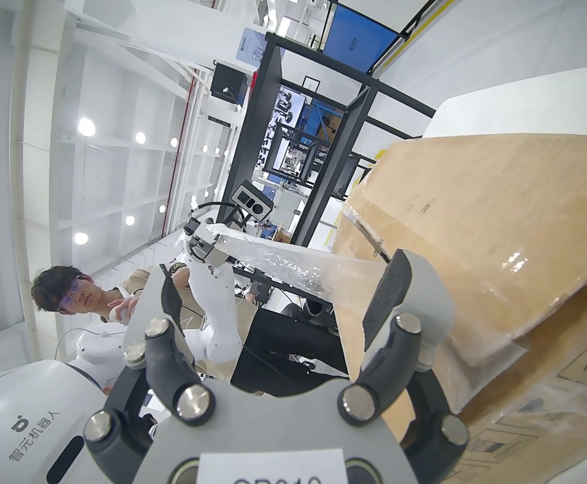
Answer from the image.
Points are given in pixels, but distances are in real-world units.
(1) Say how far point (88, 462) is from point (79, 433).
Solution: 4.3 cm
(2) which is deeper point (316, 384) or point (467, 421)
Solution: Point (316, 384)
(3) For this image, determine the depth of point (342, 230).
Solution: 38.4 cm
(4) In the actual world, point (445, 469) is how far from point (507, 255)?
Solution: 10.8 cm
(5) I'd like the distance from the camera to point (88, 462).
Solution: 29.3 cm
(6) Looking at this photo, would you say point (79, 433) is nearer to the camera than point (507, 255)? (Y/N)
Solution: N
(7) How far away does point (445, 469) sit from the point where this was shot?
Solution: 5.4 cm
